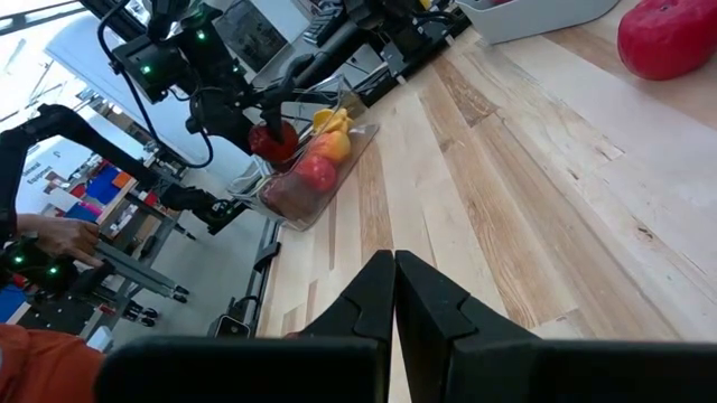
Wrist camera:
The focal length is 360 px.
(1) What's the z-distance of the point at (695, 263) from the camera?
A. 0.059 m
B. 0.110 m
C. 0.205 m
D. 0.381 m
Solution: C. 0.205 m
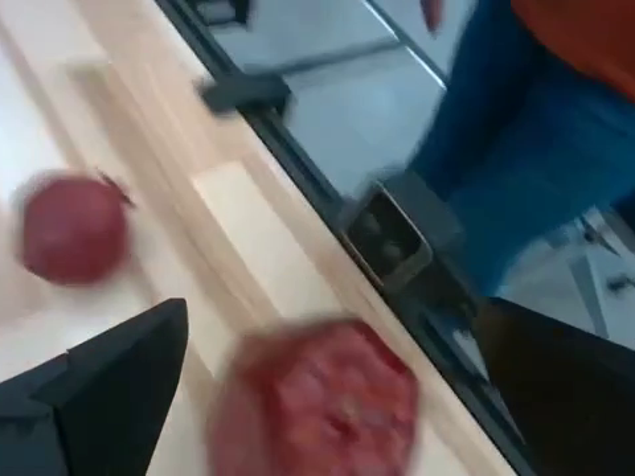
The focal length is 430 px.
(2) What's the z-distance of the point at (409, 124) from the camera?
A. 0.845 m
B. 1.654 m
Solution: B. 1.654 m
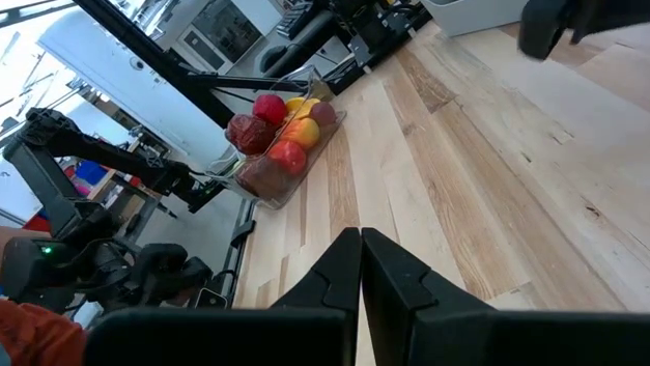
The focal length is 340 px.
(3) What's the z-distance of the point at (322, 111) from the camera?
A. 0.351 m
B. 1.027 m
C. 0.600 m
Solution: C. 0.600 m
